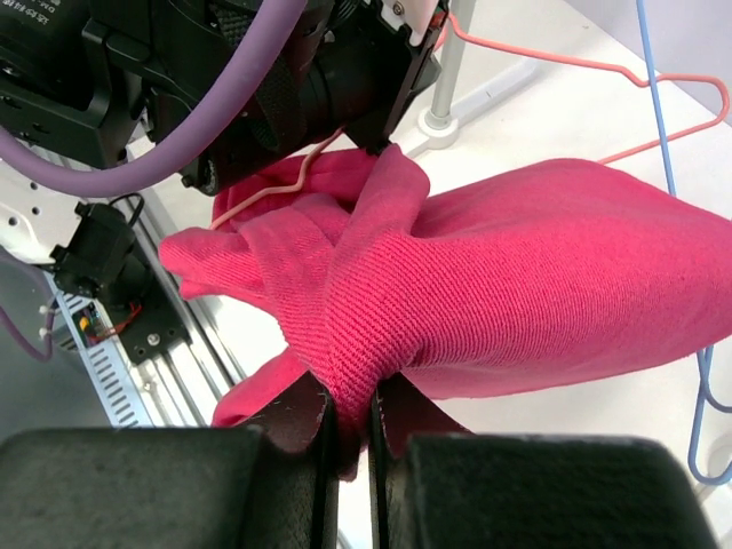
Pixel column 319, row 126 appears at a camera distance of 21.9 centimetres.
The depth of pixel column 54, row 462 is 3.2 centimetres.
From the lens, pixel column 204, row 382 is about 50.9 centimetres away.
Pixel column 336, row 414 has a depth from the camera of 8.1 centimetres.
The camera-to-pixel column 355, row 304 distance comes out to 10.3 centimetres.
